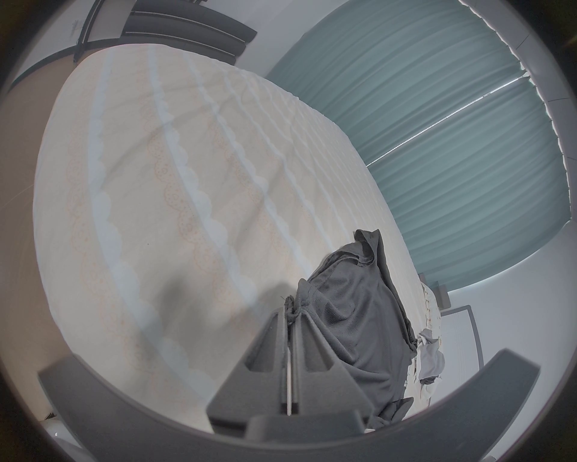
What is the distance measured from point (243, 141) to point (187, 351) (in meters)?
0.23

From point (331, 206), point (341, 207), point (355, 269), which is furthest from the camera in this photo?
point (341, 207)

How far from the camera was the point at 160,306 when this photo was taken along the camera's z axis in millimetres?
78

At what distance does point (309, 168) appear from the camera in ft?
0.96

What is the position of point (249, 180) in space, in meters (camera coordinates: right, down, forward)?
(-0.043, -0.057, 0.172)

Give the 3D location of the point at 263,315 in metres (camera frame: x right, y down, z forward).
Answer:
(-0.021, 0.074, 0.126)

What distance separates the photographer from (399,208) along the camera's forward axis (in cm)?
131.8

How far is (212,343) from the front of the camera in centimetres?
9.1

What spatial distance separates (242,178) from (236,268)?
9.8 centimetres

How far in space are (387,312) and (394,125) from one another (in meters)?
1.54

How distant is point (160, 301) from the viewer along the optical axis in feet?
0.26

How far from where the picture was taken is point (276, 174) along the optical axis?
0.692 feet

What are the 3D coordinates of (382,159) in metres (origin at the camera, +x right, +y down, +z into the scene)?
(0.885, -0.666, 1.249)

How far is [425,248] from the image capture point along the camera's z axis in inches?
50.30

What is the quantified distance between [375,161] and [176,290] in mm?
1662

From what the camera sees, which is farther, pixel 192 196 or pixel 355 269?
pixel 355 269

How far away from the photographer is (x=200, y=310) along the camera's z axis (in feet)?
0.31

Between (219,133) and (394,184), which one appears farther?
(394,184)

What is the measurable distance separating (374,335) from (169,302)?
31.3 cm

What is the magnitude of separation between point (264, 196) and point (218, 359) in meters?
0.16

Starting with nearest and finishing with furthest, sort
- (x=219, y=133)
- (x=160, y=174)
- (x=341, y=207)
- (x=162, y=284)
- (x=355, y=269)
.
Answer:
(x=162, y=284) → (x=160, y=174) → (x=219, y=133) → (x=355, y=269) → (x=341, y=207)

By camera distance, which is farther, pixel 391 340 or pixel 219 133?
pixel 391 340

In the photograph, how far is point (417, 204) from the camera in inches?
47.35
